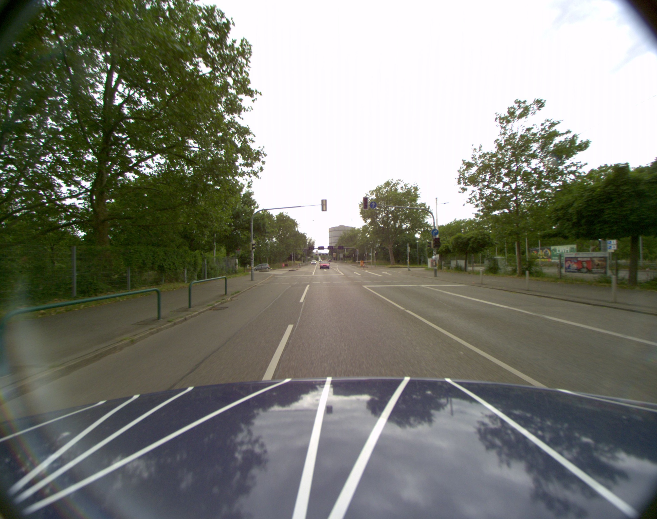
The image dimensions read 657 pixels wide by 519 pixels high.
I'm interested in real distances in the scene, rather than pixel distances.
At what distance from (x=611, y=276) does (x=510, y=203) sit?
599cm

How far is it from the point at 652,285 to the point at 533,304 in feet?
17.4

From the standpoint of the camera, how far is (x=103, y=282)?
389 inches

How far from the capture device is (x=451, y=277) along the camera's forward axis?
761 inches

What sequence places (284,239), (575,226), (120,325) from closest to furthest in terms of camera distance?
(120,325), (575,226), (284,239)

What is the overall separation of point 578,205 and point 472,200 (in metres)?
9.31

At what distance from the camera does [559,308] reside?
7.99m

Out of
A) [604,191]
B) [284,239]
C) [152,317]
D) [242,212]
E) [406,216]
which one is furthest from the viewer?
[284,239]

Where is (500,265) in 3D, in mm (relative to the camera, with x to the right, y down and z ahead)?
(13494, 301, 18279)

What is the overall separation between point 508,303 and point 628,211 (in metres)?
5.95

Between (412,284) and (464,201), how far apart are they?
8.37 metres

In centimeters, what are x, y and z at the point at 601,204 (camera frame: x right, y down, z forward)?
(1112, -237, 945)

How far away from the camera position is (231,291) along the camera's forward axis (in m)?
12.7

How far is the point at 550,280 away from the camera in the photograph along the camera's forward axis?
14.3 meters

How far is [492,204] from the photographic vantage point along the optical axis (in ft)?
59.3

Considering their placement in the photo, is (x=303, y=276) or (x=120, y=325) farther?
(x=303, y=276)

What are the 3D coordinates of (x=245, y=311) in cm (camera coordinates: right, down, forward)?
(-290, 171, 795)

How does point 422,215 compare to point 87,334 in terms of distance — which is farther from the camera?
point 422,215

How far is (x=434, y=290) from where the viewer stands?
1285 cm

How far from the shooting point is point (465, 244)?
66.4 feet

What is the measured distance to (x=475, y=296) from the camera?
422 inches

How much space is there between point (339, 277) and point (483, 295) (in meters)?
13.0

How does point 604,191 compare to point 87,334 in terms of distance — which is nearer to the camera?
point 87,334
